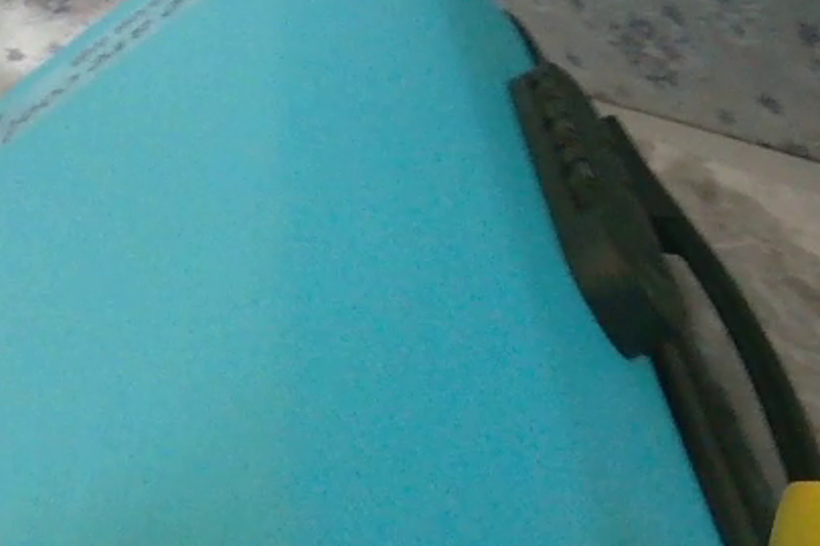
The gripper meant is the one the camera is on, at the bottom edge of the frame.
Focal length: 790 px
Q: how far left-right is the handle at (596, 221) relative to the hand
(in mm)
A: right 40 mm
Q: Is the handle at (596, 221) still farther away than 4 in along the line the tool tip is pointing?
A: no
